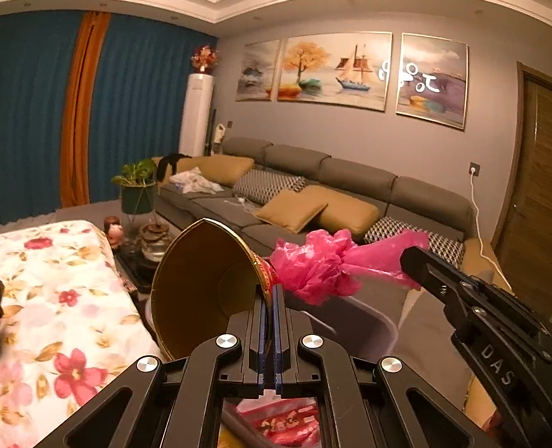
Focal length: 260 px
> I need to know which of the surface at <215, 285> and the surface at <342, 85> is farther from the camera.
the surface at <342, 85>
> I need to know which of the surface at <133, 258> and the surface at <276, 68> is farther from the camera.
the surface at <276, 68>
> I need to know which of the surface at <452, 95> and the surface at <209, 159> is farther from the camera.
the surface at <209, 159>
> Give the 3D distance separating the surface at <133, 258> and the surface at <452, 95>.
approx. 2.30 meters
